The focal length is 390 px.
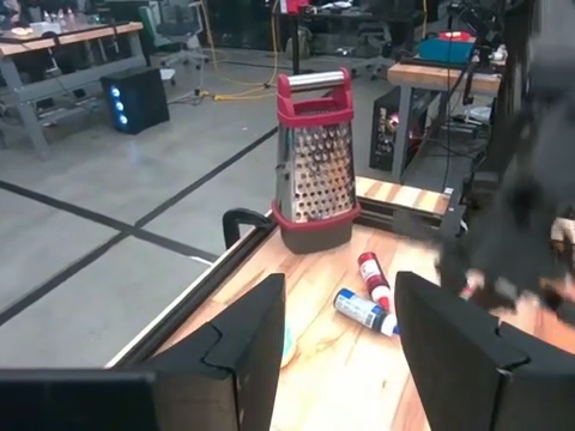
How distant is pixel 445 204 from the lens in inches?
32.69

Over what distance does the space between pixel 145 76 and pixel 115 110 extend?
1.391ft

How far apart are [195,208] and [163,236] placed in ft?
1.074

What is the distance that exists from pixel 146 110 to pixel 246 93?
136.7cm

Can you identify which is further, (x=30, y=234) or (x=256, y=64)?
(x=256, y=64)

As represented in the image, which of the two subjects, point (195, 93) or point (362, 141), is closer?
point (362, 141)

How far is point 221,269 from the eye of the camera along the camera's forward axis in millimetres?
682

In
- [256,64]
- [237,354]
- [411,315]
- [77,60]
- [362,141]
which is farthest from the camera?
[256,64]

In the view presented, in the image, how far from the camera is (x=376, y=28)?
4.737 metres

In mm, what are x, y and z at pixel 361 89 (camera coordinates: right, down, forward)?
(843, -1436, 4379)

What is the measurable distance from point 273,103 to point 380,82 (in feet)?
4.386

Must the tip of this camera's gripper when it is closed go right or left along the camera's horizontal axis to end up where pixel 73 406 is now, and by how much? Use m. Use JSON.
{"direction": "left", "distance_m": 0.036}

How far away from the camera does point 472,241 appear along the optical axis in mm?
315

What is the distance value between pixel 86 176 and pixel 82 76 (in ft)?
3.188

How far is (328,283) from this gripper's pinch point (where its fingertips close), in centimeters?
55.9

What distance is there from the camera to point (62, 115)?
136.91 inches

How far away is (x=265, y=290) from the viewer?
9.2 cm

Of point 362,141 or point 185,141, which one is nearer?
point 362,141

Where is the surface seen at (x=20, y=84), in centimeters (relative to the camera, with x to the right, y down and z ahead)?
(-200.3, -98.8, 302.2)

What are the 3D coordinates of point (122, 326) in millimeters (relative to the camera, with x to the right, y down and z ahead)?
(-724, 490, 1743)

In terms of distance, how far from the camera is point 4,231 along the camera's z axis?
2.461 m

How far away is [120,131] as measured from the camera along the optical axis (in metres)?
3.840

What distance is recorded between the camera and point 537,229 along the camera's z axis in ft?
0.920

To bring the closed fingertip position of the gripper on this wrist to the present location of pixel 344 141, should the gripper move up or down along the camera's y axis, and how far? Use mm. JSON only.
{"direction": "up", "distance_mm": 140}

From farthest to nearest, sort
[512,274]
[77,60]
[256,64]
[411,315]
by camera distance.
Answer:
1. [256,64]
2. [77,60]
3. [512,274]
4. [411,315]

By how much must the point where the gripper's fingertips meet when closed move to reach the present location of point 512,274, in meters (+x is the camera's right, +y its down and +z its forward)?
(0.150, 0.024, 0.168)

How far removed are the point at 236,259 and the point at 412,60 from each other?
5.995 feet
